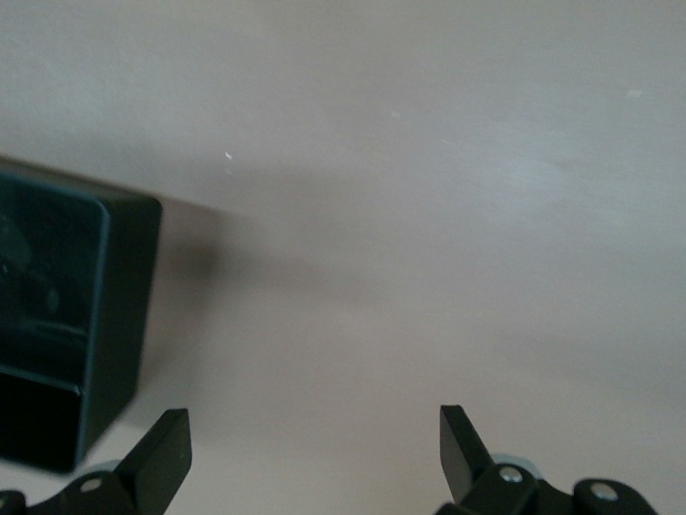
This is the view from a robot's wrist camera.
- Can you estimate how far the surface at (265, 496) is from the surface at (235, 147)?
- 0.370 m
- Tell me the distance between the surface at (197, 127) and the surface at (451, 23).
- 0.238 m
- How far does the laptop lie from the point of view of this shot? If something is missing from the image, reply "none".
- none
